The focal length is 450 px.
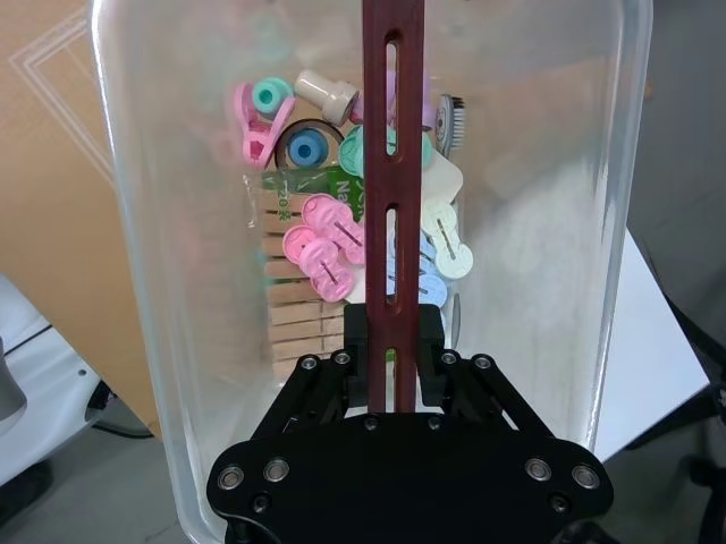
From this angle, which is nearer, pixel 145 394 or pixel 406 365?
pixel 406 365

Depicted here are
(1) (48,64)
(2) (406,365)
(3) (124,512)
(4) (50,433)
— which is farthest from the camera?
(3) (124,512)

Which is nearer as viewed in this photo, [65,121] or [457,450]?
[457,450]

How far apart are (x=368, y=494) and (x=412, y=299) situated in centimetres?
7.5

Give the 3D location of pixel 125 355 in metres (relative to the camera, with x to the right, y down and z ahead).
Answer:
(-0.239, 0.084, 0.449)

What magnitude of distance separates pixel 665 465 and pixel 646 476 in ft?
0.193

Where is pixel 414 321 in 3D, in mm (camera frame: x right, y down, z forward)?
(20, 18, 164)

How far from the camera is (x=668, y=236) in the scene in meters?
1.101

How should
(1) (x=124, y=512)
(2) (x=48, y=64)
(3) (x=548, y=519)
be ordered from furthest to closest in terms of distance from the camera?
(1) (x=124, y=512) > (2) (x=48, y=64) > (3) (x=548, y=519)

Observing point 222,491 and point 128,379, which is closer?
point 222,491

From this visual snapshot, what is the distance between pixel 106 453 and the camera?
97.1cm

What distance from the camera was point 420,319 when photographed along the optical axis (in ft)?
0.545

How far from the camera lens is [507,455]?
111 millimetres

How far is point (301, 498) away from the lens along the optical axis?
0.336ft

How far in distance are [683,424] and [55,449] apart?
1370 millimetres

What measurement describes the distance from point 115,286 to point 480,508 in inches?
17.05

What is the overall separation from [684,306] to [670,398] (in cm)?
78.9

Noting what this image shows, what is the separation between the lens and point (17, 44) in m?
0.383

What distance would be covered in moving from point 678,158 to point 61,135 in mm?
1252

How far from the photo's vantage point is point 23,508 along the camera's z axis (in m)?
0.934

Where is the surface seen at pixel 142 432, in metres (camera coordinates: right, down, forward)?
(-0.479, 0.349, 0.966)

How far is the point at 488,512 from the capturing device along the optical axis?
9.9 centimetres

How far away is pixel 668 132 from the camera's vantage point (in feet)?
3.471
